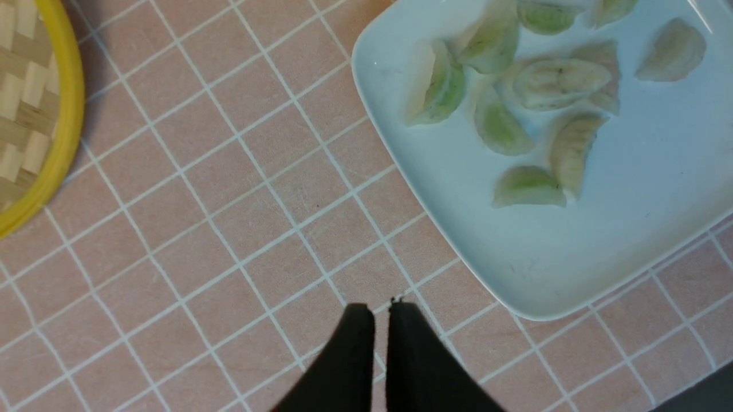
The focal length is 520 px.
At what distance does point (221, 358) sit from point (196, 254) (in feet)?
0.243

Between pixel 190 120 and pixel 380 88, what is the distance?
0.447 ft

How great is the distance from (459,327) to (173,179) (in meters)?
0.224

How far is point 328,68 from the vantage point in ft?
1.191

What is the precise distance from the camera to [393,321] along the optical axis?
10.5 cm

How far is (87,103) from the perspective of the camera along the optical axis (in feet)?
1.208

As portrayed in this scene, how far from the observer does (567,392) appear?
1.149ft

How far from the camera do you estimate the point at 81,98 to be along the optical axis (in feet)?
1.145

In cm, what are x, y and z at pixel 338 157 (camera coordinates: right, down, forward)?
(-2.2, -3.9, 36.1)

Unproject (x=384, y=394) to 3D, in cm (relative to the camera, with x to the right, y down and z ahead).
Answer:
(1.1, 12.5, 35.6)

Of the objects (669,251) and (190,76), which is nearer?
(669,251)

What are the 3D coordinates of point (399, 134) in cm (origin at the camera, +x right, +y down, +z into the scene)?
(2.1, -5.3, 35.0)

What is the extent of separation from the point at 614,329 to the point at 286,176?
24.7 cm

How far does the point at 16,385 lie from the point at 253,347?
0.170 m

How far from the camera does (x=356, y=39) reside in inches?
14.28

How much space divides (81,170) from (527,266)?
31.7 centimetres

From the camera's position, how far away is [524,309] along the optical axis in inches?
13.03

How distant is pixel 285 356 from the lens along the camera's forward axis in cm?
35.8

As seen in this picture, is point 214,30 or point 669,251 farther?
point 214,30

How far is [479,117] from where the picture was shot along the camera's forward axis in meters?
0.348

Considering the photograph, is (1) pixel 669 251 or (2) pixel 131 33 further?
(2) pixel 131 33
